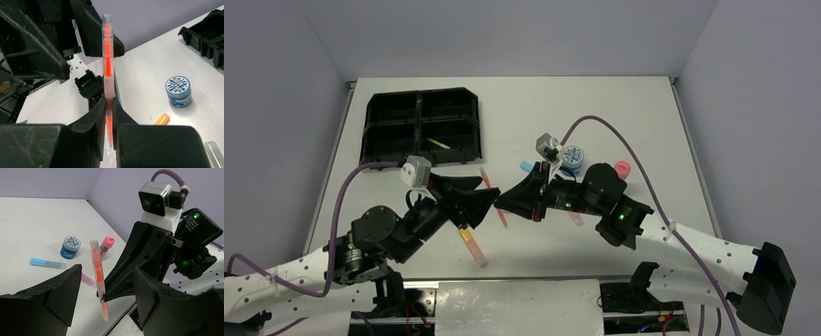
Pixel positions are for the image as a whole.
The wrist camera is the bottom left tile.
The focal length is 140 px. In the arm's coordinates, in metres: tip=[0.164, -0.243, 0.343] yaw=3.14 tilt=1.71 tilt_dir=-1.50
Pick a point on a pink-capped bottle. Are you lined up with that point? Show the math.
Pink-capped bottle: pixel (106, 244)
Where the gripper would land if it went straight down: (102, 274)
Offset right in the picture ≈ 0.099 m
Offset up in the picture ≈ 0.338 m
Picture right, in the arm's axes = (cos(yaw), sin(yaw)) = (cos(3.14), sin(3.14)) = (-1.000, 0.002)
Picture up, in the arm's axes = (-sin(yaw), cos(yaw)) = (-0.002, -1.000)
Move = offset right × picture right + offset up × picture up = 0.099 × (-1.000, 0.002) + 0.338 × (-0.002, -1.000) = (-0.100, -0.338) m
Target = tip + move = (0.164, -0.243) + (-0.100, -0.338) = (0.064, -0.581) m
Length of the move = √((-0.100)² + (-0.338)²) = 0.352 m
Lined up (within 0.02 m)? 0.352 ≥ 0.02, so no
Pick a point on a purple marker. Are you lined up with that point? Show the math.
Purple marker: pixel (87, 281)
Where the gripper would land if it went straight down: (102, 274)
Offset right in the picture ≈ 0.076 m (measured in the arm's xy plane; from this camera angle, the point appears left of the landing spot)
Offset up in the picture ≈ 0.214 m (measured in the arm's xy plane; from this camera angle, the point appears below the landing spot)
Picture right, in the arm's axes = (cos(yaw), sin(yaw)) = (cos(3.14), sin(3.14)) = (-1.000, 0.002)
Picture up, in the arm's axes = (-sin(yaw), cos(yaw)) = (-0.002, -1.000)
Move = offset right × picture right + offset up × picture up = 0.076 × (-1.000, 0.002) + 0.214 × (-0.002, -1.000) = (-0.076, -0.214) m
Target = tip + move = (0.164, -0.243) + (-0.076, -0.214) = (0.088, -0.457) m
Length of the move = √((-0.076)² + (-0.214)²) = 0.227 m
Lined up (within 0.02 m)? 0.227 ≥ 0.02, so no
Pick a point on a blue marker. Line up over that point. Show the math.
Blue marker: pixel (47, 263)
Where the gripper would land if it went straight down: (102, 274)
Offset right in the picture ≈ -0.078 m
Offset up in the picture ≈ 0.231 m
Picture right, in the arm's axes = (cos(yaw), sin(yaw)) = (cos(3.14), sin(3.14)) = (-1.000, 0.002)
Picture up, in the arm's axes = (-sin(yaw), cos(yaw)) = (-0.002, -1.000)
Move = offset right × picture right + offset up × picture up = -0.078 × (-1.000, 0.002) + 0.231 × (-0.002, -1.000) = (0.078, -0.231) m
Target = tip + move = (0.164, -0.243) + (0.078, -0.231) = (0.242, -0.474) m
Length of the move = √(0.078² + (-0.231)²) = 0.244 m
Lined up before the move (within 0.02 m)? 0.244 ≥ 0.02, so no
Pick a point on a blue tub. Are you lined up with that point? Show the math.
Blue tub: pixel (72, 246)
Where the gripper would land if it went straight down: (102, 274)
Offset right in the picture ≈ -0.023 m
Offset up in the picture ≈ 0.292 m
Picture right, in the arm's axes = (cos(yaw), sin(yaw)) = (cos(3.14), sin(3.14)) = (-1.000, 0.002)
Picture up, in the arm's axes = (-sin(yaw), cos(yaw)) = (-0.002, -1.000)
Move = offset right × picture right + offset up × picture up = -0.023 × (-1.000, 0.002) + 0.292 × (-0.002, -1.000) = (0.022, -0.292) m
Target = tip + move = (0.164, -0.243) + (0.022, -0.292) = (0.186, -0.535) m
Length of the move = √(0.022² + (-0.292)²) = 0.293 m
Lined up (within 0.02 m)? 0.293 ≥ 0.02, so no
